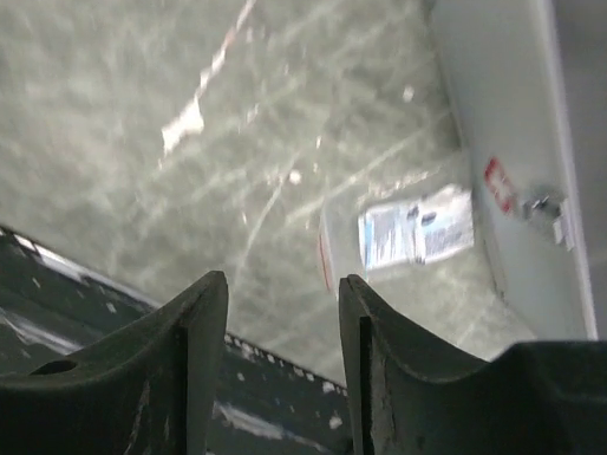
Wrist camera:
Of the point at (552, 218) and the point at (40, 279), the one in front from the camera's view is the point at (552, 218).
Of the two, the point at (562, 312) and the point at (188, 324), the one nearest the camera is the point at (188, 324).
From the look of it, the point at (481, 179) is 32.1 cm from the camera.
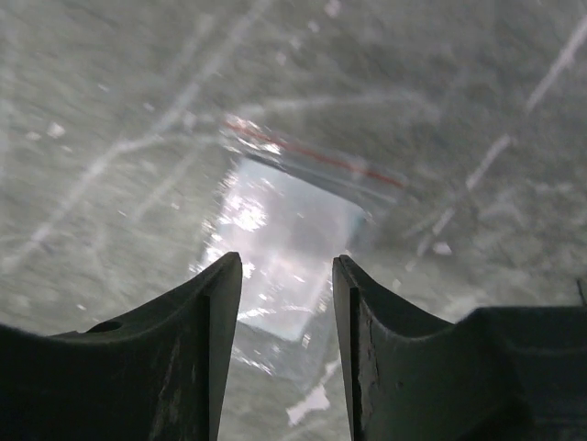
Of the point at (355, 420) and the point at (283, 320), the one in front from the camera's view is the point at (355, 420).
From the look of it, the point at (354, 375) is 9.6 cm from the camera.
